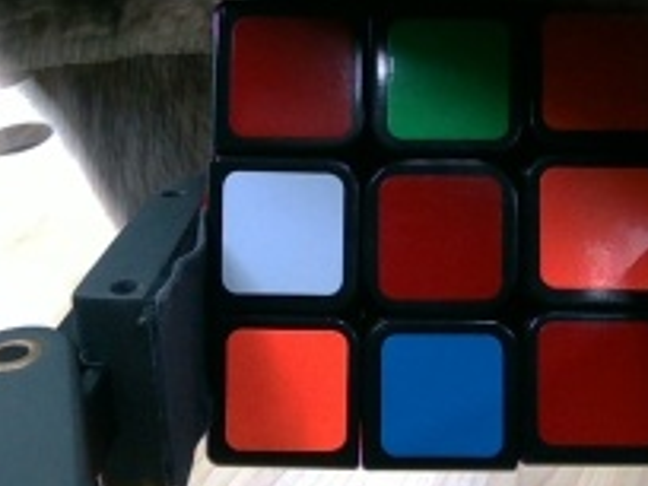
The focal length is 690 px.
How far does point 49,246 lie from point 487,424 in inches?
12.60

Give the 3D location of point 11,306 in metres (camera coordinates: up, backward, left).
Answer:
(-0.029, -0.326, 0.144)

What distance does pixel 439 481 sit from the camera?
0.756 ft

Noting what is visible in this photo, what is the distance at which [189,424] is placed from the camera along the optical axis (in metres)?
0.086

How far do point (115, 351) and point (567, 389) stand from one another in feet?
0.182

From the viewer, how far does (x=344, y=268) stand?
9.1 centimetres

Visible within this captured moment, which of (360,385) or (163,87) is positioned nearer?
(360,385)

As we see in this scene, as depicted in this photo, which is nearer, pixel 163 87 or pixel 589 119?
pixel 589 119

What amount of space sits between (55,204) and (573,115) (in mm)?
360

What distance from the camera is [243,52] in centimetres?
9.1

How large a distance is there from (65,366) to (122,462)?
15 mm

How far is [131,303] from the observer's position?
74mm

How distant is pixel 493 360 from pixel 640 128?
0.036 meters

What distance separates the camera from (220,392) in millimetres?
92

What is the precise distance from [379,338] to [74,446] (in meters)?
0.041

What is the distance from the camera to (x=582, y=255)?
0.088m

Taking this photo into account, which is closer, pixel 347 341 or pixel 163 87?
pixel 347 341

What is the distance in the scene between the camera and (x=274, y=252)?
9.1 cm

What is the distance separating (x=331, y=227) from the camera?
0.091 metres

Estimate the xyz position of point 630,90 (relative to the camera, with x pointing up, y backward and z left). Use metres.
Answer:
(0.020, -0.087, -0.040)

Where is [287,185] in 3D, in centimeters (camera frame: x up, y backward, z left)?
(0.8, -9.1, 0.5)
